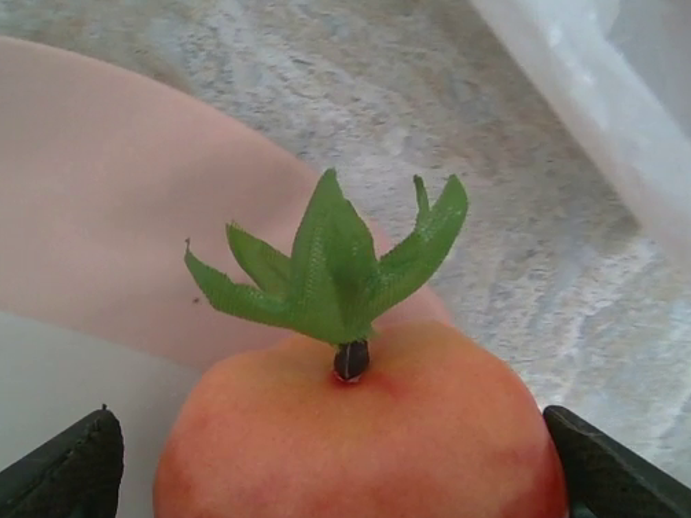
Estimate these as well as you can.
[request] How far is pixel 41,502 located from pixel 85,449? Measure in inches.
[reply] Approximately 0.5in
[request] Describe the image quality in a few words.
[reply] Slightly soft and grainy, evenly lit.
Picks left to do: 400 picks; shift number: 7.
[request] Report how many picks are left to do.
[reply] There are 400 picks left to do.
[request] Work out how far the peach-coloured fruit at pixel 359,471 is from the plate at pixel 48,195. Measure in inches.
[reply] Approximately 3.0in
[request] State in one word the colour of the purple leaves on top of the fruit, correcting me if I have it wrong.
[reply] Green
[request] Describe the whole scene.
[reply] A reddish-orange artificial-looking fruit with green fabric-like leaves sits between two dark gripper fingers. Behind it is a round, plate-like item with a pink rim and a pale centre, on a mottled grey and beige surface. Something whitish and translucent is in the upper right corner.
